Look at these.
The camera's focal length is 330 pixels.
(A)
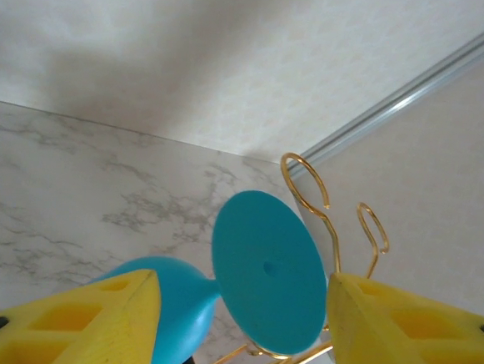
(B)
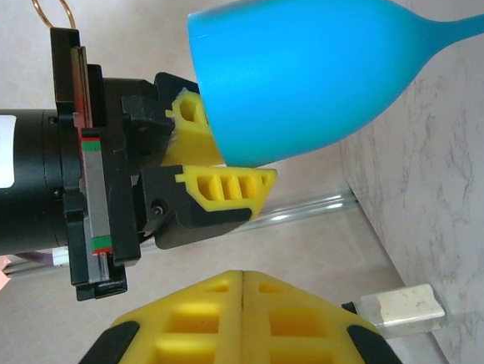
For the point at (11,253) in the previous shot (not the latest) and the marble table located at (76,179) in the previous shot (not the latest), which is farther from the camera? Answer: The marble table located at (76,179) in the previous shot (not the latest).
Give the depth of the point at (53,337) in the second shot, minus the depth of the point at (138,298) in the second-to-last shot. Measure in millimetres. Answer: 591 mm.
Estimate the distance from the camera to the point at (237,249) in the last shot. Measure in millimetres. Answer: 762 mm.
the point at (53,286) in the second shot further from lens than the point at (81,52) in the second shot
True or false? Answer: True.
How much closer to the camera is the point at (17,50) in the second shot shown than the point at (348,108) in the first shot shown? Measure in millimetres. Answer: 157 mm.
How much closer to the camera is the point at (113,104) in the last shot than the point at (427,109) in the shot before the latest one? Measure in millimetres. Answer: 634 mm.
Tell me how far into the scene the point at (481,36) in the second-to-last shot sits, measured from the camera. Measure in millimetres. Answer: 668 mm.
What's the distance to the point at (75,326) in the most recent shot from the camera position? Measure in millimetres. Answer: 678 mm.
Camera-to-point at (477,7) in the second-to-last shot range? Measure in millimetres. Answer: 579 mm.
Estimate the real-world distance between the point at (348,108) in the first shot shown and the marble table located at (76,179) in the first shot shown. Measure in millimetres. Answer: 600 mm.
